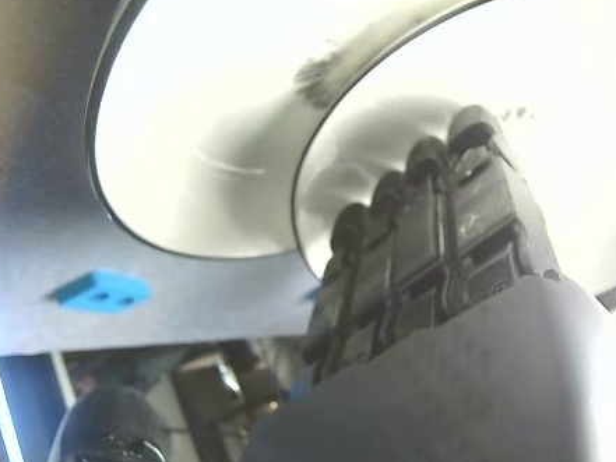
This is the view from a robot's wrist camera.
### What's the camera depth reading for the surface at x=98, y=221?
Roughly 19.4 cm

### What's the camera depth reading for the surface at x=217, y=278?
Roughly 31.0 cm

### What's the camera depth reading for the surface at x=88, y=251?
Roughly 21.2 cm

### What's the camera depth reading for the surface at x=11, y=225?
Roughly 17.3 cm

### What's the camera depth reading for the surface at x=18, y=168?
Roughly 14.9 cm

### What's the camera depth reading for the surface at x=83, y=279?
Roughly 23.2 cm

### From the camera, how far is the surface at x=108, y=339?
Roughly 33.1 cm

